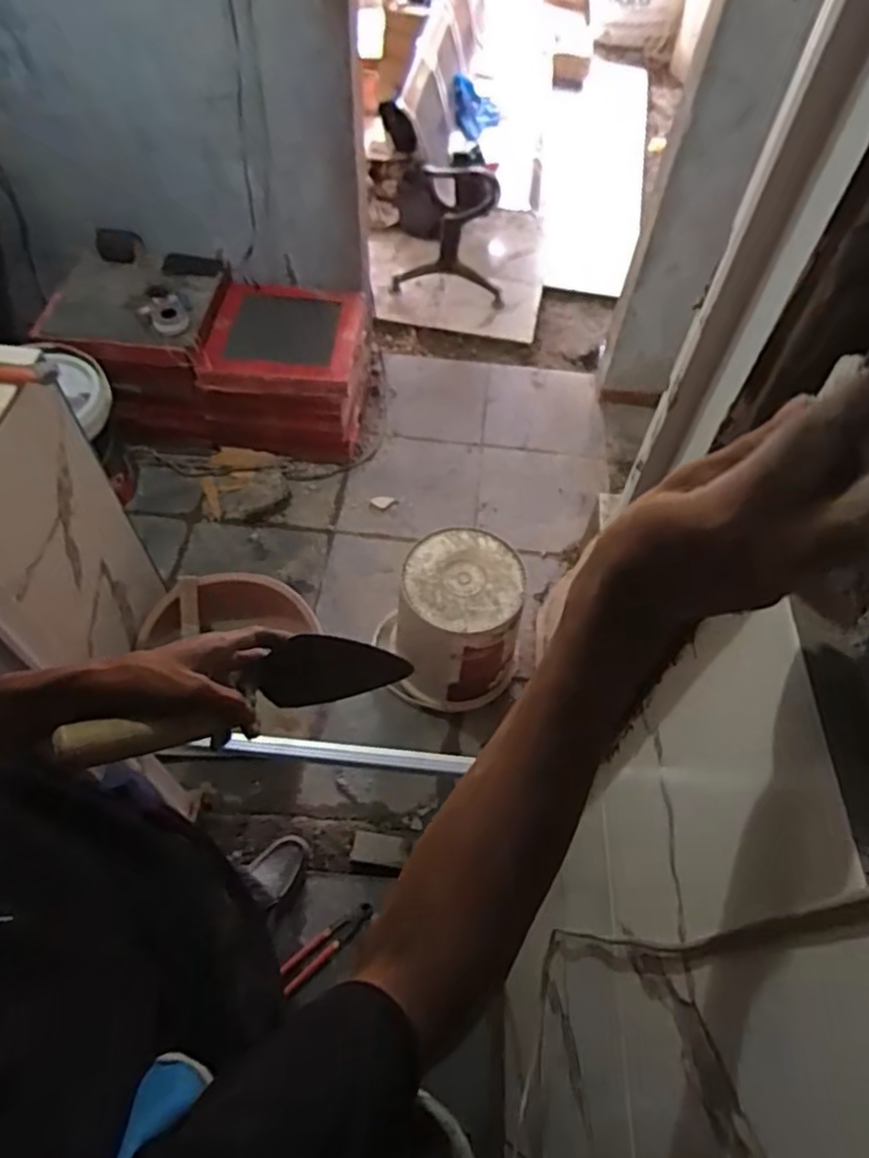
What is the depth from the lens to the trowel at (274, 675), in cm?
55.0
